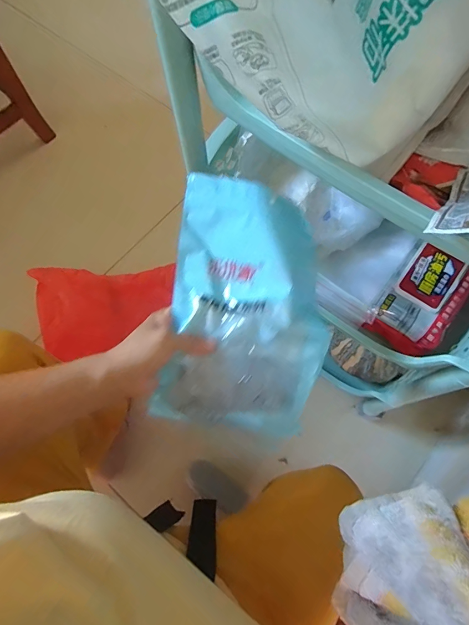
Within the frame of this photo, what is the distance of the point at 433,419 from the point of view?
0.774 m

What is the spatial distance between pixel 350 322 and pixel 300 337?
119 mm

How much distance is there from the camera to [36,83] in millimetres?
1075

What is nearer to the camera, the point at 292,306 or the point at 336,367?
the point at 292,306

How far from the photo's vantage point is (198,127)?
1.306 feet

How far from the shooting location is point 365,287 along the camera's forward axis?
50.9cm

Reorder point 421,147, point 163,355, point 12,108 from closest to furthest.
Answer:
point 421,147
point 163,355
point 12,108

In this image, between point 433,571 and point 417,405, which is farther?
point 417,405

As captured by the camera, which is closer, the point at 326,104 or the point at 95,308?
the point at 326,104

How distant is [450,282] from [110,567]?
0.486 metres

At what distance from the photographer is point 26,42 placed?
1.155 m

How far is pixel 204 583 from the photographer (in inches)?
10.33

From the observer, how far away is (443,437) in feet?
2.365

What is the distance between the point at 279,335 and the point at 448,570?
9.09 inches

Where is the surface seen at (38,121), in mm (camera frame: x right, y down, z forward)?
(-513, -501, 972)

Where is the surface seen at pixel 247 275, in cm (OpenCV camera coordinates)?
(1.4, -4.0, 39.9)

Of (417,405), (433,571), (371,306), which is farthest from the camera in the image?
(417,405)

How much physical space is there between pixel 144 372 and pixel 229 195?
0.205 metres

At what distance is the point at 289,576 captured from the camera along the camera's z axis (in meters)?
0.433

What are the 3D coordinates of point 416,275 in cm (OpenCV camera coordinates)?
(24.1, -4.9, 49.2)

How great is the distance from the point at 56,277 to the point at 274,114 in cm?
70.2

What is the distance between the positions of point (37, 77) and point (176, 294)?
3.518 ft

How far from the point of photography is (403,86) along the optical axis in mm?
260
